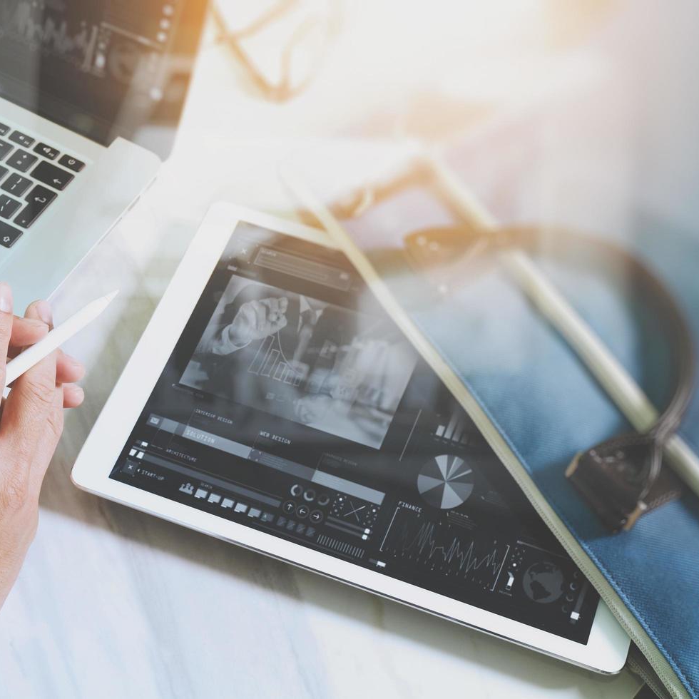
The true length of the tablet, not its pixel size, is 0.332 metres.
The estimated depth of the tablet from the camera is 0.626 metres.
